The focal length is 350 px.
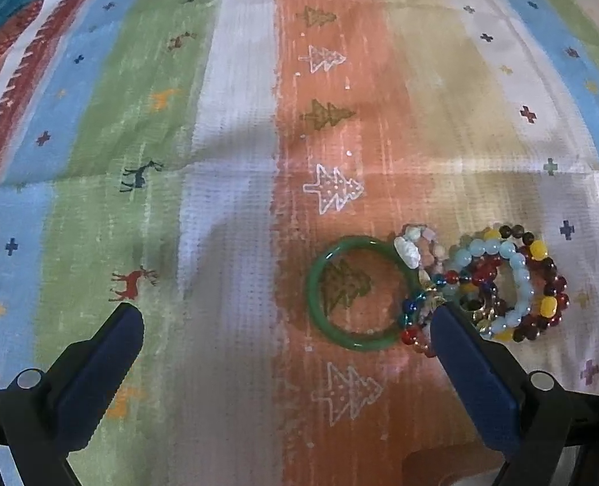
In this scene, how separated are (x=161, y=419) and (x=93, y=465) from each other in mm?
67

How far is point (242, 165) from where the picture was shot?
247mm

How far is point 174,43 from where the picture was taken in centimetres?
29.8

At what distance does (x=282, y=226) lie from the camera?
0.233 meters

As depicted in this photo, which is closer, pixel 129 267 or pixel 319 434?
pixel 319 434

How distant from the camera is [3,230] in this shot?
23.2cm

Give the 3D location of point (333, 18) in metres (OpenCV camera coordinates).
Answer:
(0.037, -0.229, 0.307)

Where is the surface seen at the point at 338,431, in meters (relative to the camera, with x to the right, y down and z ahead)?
(0.023, 0.112, 0.186)

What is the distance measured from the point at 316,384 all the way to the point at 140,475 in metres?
0.129

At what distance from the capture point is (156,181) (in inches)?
9.52

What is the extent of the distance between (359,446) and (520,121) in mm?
290

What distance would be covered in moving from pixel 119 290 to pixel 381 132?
0.225 meters

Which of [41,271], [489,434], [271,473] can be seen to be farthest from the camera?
[41,271]

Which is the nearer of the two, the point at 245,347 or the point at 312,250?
the point at 245,347

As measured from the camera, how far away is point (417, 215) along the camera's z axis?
236 millimetres

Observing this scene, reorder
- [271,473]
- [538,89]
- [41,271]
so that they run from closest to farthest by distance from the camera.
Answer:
[271,473] → [41,271] → [538,89]

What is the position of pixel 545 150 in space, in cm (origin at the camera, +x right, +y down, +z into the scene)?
(21.9, -7.5, 24.8)

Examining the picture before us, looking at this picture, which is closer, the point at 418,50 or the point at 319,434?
the point at 319,434

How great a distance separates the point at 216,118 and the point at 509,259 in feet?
0.805

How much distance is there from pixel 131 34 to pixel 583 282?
0.499 m

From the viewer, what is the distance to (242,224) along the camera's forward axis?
232 mm

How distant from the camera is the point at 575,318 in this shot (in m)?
0.202

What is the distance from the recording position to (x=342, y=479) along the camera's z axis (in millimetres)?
174
